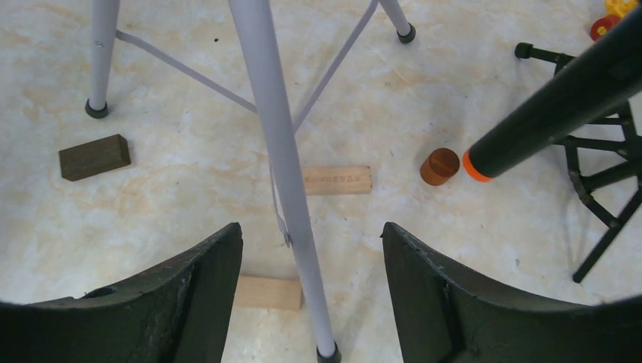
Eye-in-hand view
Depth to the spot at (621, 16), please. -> Roughly 0.366 meters.
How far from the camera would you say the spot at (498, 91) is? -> Roughly 0.364 meters.
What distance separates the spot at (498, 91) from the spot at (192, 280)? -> Roughly 0.384 meters.
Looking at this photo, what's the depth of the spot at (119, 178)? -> Roughly 0.325 meters.
